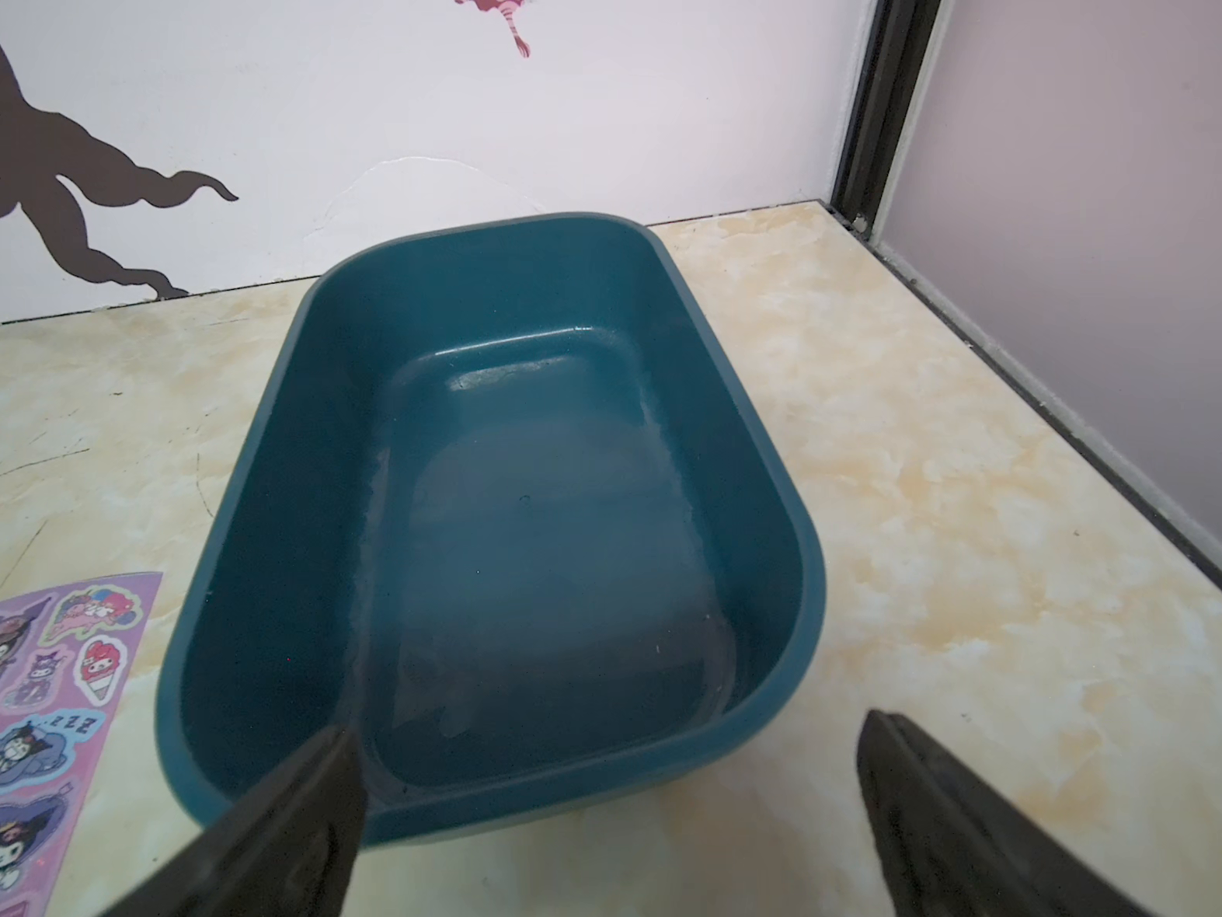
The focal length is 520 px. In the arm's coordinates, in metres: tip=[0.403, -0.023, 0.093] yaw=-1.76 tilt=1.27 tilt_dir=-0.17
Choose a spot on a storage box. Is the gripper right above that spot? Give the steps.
Storage box: at (274, 500)
Where the gripper would land: (621, 769)
Gap right in the picture ~ -0.114 m
Gap up in the picture ~ 0.078 m
Picture right, in the arm's axes = (cos(yaw), sin(yaw)) = (cos(-1.76), sin(-1.76)) = (-0.188, -0.982)
Picture up, in the arm's axes = (-sin(yaw), cos(yaw)) = (0.982, -0.188)
Move = gap right * picture right + gap up * picture up = -0.114 * (-0.188, -0.982) + 0.078 * (0.982, -0.188) = (0.098, 0.097) m
Target = tip + move = (0.403, -0.023) + (0.098, 0.097) = (0.501, 0.074) m
Length of the move = sqrt(0.098**2 + 0.097**2) = 0.138 m
Lined up (within 0.02 m)? 0.138 >= 0.02, so no
